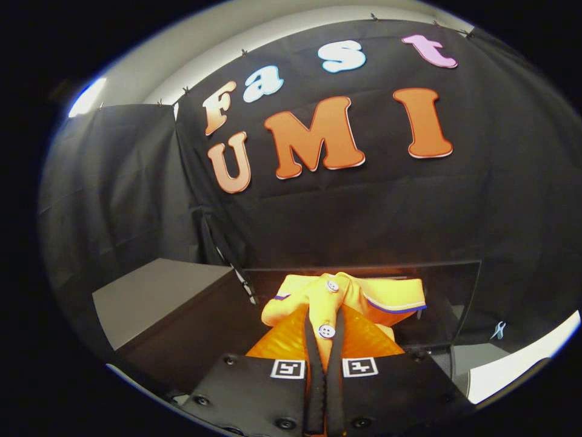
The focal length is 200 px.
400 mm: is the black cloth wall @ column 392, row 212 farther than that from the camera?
Yes.
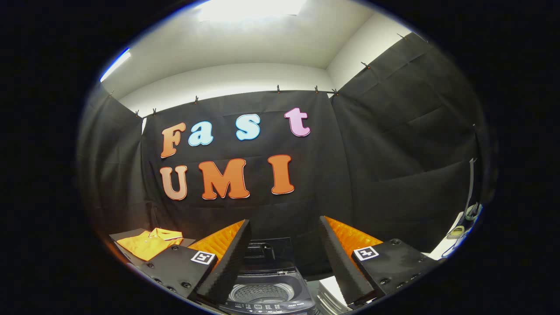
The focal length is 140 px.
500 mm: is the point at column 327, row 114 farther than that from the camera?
Yes.
